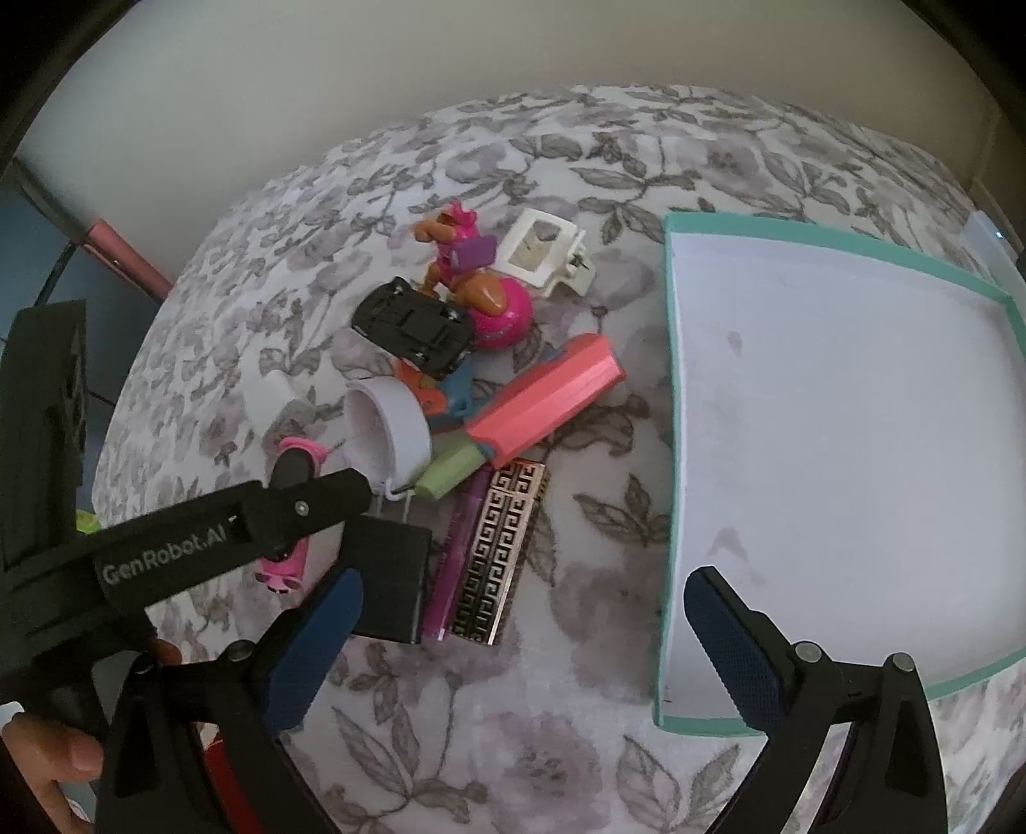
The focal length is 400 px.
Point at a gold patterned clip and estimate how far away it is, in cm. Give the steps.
Position in the image: (497, 552)
Endpoints: (471, 541), (521, 557)
Span in the image = √((521 − 471)² + (557 − 541)²) = 52 px
True span ≈ 2.2 cm
Depth = focal length × true span / span in the image = 400 × 2.2 / 52 = 16.9 cm
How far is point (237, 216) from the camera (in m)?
0.50
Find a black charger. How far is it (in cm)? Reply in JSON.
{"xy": [388, 571], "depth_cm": 14.8}
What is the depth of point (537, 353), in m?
0.20
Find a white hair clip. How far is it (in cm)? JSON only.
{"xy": [546, 254], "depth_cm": 19.5}
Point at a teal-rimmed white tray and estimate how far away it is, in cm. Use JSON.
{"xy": [844, 460], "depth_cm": 13.4}
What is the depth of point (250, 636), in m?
0.19
